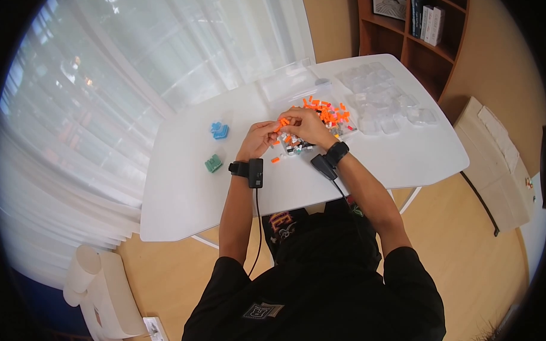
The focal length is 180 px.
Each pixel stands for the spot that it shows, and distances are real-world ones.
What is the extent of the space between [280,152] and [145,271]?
171.4 cm

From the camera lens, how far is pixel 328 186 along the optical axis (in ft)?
1.468

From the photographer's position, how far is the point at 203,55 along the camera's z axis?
177.1 centimetres

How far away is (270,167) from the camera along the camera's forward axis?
20.13 inches

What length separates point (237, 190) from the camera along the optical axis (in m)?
0.436

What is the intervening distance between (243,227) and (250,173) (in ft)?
0.436

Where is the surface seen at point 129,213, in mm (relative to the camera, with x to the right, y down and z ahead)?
(-1583, 479, 1519)

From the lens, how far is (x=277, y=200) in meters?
0.481

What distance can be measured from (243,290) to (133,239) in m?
1.769

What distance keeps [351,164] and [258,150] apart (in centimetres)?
23.3

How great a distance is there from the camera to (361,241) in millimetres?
444

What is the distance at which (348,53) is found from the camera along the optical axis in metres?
1.212

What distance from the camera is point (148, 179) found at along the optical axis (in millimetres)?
628

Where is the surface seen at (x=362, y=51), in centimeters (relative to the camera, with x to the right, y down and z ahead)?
(75.2, -99.5, 115.6)

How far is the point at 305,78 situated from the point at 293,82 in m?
0.057

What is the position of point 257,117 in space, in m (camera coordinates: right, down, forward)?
(-0.053, -0.185, 0.616)

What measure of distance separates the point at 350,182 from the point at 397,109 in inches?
12.33

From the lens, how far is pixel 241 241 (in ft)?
1.357
